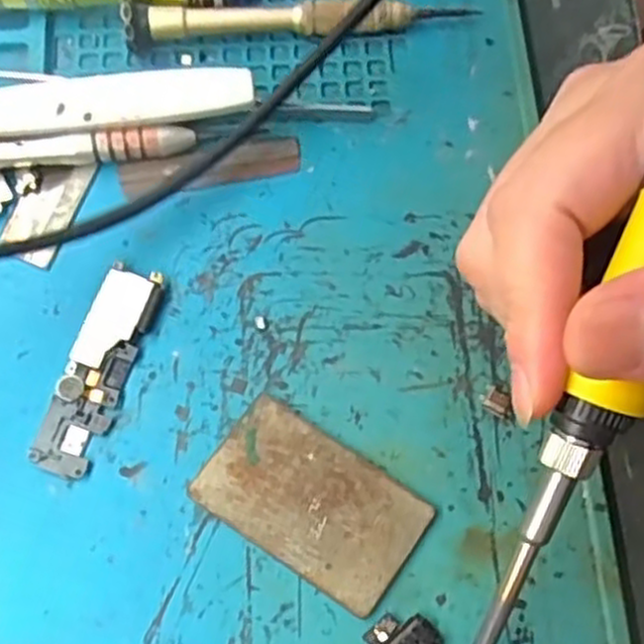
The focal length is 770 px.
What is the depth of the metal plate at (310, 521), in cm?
21.4
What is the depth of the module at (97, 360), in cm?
22.2
